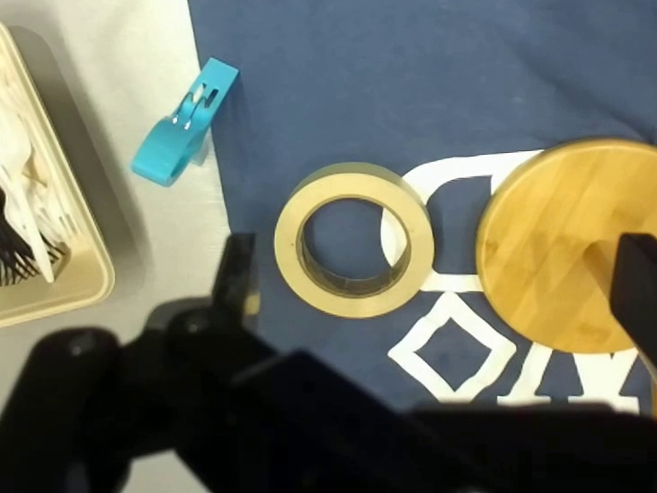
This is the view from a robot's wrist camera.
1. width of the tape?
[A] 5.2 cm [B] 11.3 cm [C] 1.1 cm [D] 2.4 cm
B
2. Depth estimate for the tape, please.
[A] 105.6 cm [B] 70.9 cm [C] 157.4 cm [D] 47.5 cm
D
